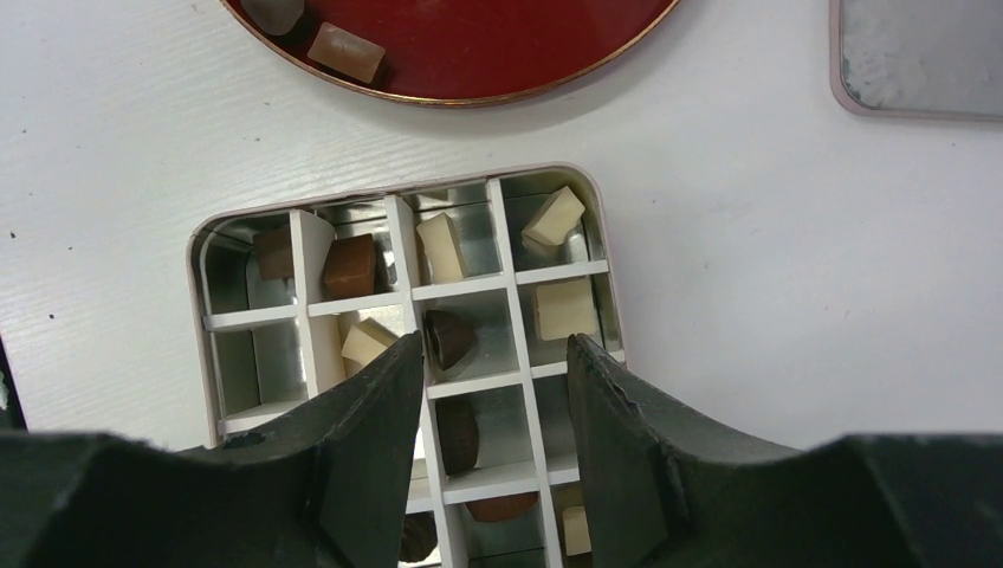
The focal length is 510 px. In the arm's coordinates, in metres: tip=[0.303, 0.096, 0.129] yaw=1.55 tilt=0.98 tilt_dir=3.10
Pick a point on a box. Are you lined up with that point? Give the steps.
Box: at (202, 255)
Going straight down, the gripper lands at: (488, 338)
Error right in the image ~ -0.126 m
Error up in the image ~ 0.036 m
Image right, in the arm's axes = (cos(yaw), sin(yaw)) = (cos(1.55), sin(1.55)) = (0.021, 1.000)
Image up, in the arm's axes = (-sin(yaw), cos(yaw)) = (-1.000, 0.021)
Move = error right * image right + error up * image up = -0.126 * (0.021, 1.000) + 0.036 * (-1.000, 0.021) = (-0.039, -0.125) m
New position = tip + move = (0.303, 0.096) + (-0.039, -0.125) = (0.264, -0.029) m
Distance to move = sqrt((-0.039)**2 + (-0.125)**2) = 0.131 m
Lined up (within 0.02 m)? 0.131 >= 0.02, so no
